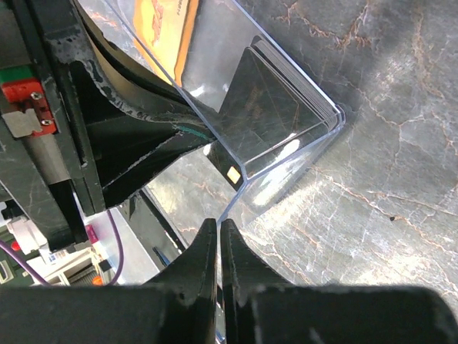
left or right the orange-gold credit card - Left
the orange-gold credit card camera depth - 0.217 meters
